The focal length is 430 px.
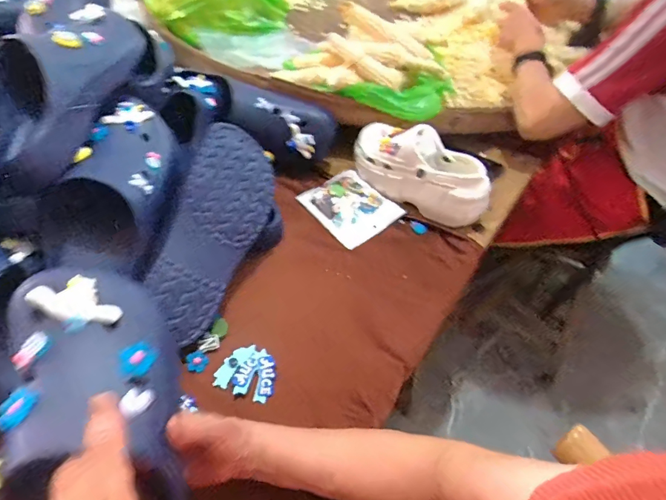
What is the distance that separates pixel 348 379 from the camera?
50.8 centimetres

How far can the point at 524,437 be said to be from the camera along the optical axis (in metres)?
1.12

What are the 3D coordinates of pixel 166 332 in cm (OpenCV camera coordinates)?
(-19.1, 9.5, 49.5)

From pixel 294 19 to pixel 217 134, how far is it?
0.82 metres

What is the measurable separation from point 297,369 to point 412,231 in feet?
0.95

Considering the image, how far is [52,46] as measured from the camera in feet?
1.63

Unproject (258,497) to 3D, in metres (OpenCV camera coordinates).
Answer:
(-0.073, 0.243, 0.425)

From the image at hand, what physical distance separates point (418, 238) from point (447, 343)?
0.62 metres

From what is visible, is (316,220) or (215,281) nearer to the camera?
(215,281)

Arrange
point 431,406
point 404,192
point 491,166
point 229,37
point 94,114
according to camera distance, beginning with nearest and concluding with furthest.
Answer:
point 94,114 < point 404,192 < point 491,166 < point 229,37 < point 431,406

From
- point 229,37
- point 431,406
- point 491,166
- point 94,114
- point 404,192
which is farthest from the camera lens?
point 431,406

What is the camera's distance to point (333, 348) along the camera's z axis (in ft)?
1.77

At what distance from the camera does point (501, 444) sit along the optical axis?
113.5 cm

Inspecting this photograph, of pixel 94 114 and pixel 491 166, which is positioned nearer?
pixel 94 114

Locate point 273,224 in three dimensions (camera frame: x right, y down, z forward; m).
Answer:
(-0.089, -0.038, 0.639)

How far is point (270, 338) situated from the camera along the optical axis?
1.822 ft

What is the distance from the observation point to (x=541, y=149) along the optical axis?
799 millimetres

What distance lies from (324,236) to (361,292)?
122mm

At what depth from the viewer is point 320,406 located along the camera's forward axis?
488 millimetres

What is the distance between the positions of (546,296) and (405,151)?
858 millimetres

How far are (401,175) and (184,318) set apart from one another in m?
0.39

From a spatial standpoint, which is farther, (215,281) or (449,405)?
(449,405)

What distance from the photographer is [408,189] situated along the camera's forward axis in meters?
0.70
